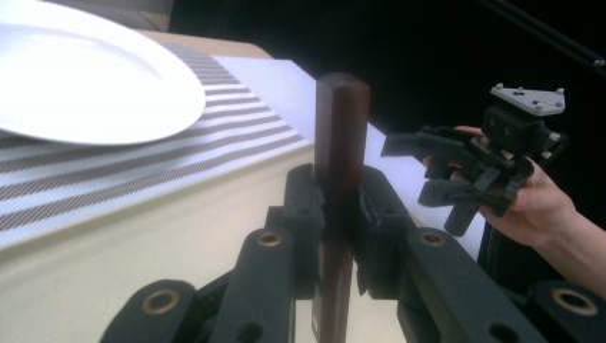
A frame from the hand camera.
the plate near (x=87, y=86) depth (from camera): 296 millimeters
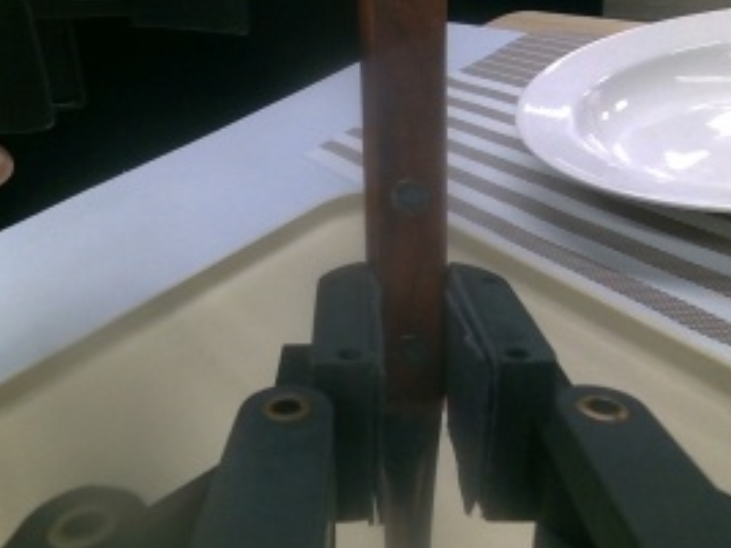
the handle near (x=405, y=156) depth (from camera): 86 millimeters
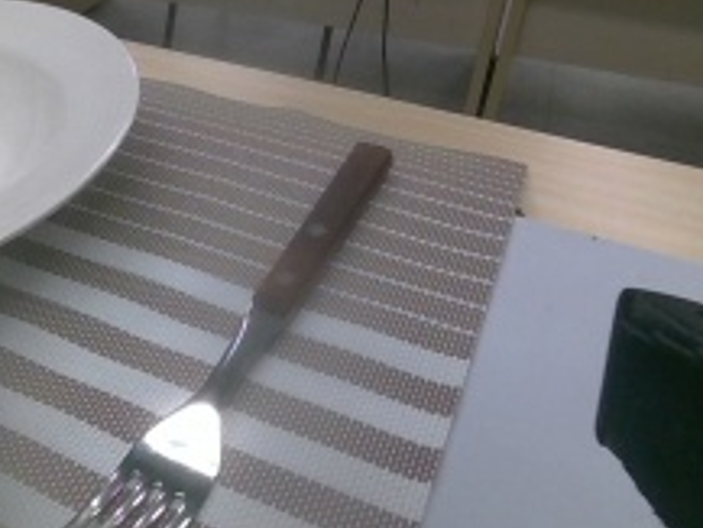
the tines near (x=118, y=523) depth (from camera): 160 millimeters
